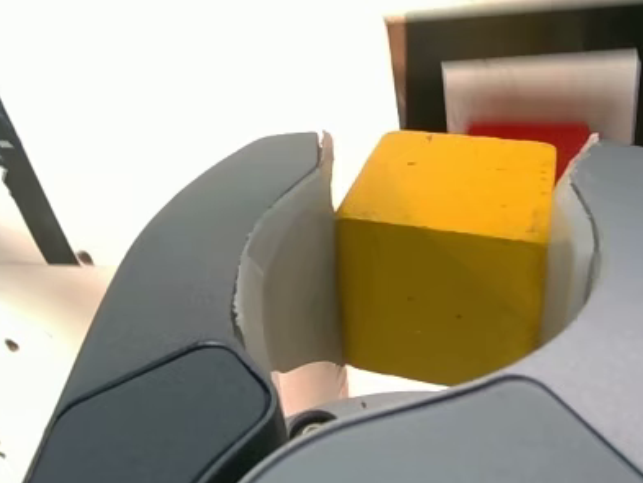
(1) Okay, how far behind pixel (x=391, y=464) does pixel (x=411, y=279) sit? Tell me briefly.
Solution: From the viewpoint, pixel (x=411, y=279) is farther than pixel (x=391, y=464) by approximately 6.0 cm.
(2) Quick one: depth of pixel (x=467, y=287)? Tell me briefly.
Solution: Seen from the camera, pixel (x=467, y=287) lies at a depth of 11.5 cm.
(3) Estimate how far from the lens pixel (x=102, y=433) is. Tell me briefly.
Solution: From where the picture was taken, pixel (x=102, y=433) is about 6.9 cm away.
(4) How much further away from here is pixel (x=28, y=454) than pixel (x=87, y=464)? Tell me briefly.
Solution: Compared with pixel (x=87, y=464), pixel (x=28, y=454) is farther from the lens by 38.8 cm.
